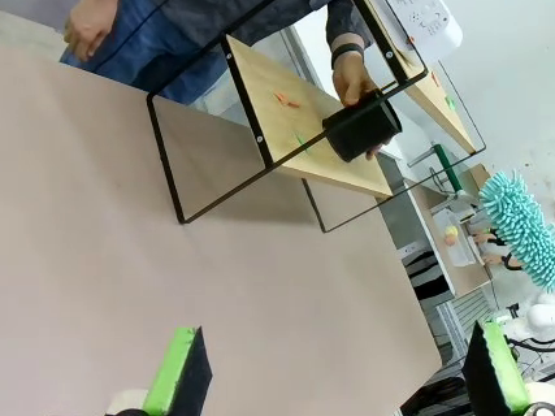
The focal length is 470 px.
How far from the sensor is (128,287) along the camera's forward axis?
51.3 centimetres

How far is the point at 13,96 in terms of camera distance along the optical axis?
1.622 feet

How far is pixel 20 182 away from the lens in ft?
1.489

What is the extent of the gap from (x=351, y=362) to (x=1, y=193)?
2.088ft

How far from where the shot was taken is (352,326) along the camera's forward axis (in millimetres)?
889

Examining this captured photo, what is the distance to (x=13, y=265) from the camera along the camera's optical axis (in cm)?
40.3

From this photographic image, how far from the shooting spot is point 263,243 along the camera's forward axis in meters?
0.797

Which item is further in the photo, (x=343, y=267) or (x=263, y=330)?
(x=343, y=267)

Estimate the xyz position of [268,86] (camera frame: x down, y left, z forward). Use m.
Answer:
(-0.162, 0.014, 0.612)

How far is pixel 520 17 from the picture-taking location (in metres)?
2.183

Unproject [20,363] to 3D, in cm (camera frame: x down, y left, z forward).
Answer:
(13.5, 23.1, 35.9)

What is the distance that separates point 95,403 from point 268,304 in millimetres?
358

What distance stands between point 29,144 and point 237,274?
35.0 cm

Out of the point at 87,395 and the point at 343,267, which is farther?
the point at 343,267

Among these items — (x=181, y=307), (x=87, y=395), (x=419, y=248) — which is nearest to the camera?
(x=87, y=395)

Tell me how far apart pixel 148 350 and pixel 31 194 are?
0.212 meters

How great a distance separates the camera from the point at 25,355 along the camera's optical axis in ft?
1.207

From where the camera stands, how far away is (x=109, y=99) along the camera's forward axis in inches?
25.23

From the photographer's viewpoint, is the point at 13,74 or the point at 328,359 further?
the point at 328,359

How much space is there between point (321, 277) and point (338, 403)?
0.264 meters

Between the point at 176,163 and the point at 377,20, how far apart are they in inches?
14.14

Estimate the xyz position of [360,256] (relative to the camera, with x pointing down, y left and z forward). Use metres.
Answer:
(0.118, -0.199, 1.112)

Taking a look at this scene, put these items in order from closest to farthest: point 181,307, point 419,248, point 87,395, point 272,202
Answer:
point 87,395 < point 181,307 < point 272,202 < point 419,248
